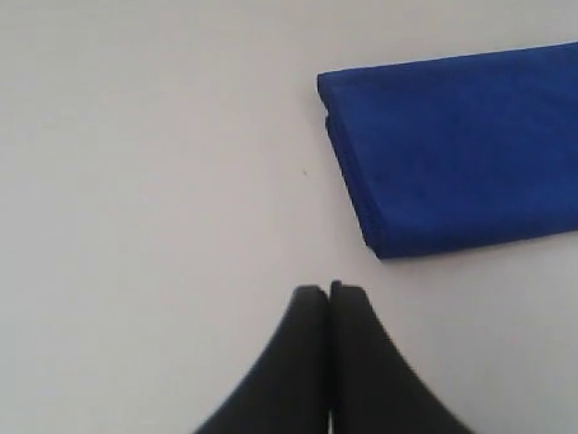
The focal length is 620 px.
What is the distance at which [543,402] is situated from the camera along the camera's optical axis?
1.265ft

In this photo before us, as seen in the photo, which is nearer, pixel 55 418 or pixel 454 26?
pixel 55 418

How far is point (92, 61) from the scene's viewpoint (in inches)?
21.53

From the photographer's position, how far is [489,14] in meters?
0.618

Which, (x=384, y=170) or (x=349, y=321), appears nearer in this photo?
(x=349, y=321)

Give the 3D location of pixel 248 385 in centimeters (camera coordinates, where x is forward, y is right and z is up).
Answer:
(8.3, -0.5, -2.1)

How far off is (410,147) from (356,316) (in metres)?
0.398

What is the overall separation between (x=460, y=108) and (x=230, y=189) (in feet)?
0.672

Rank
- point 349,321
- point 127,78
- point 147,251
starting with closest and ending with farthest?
point 349,321 → point 147,251 → point 127,78

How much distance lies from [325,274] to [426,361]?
8.6 centimetres

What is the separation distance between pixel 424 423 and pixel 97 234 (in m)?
0.401

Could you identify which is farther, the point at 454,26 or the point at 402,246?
the point at 454,26

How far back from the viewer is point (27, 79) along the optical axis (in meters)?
0.530

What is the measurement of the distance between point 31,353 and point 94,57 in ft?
0.883

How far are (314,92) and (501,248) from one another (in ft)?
0.675

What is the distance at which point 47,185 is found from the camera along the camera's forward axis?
0.468 meters

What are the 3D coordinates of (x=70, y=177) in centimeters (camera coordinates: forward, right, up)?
(47.4, -16.2, 3.0)

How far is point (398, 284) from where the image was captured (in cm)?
43.1

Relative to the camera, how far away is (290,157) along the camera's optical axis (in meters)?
0.493

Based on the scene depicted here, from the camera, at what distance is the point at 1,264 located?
1.414 ft

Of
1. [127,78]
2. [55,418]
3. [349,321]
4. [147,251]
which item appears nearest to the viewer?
[349,321]

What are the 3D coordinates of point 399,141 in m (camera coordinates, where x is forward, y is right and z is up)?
(0.490, 0.088, 0.060)

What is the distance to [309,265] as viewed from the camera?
43.8 centimetres
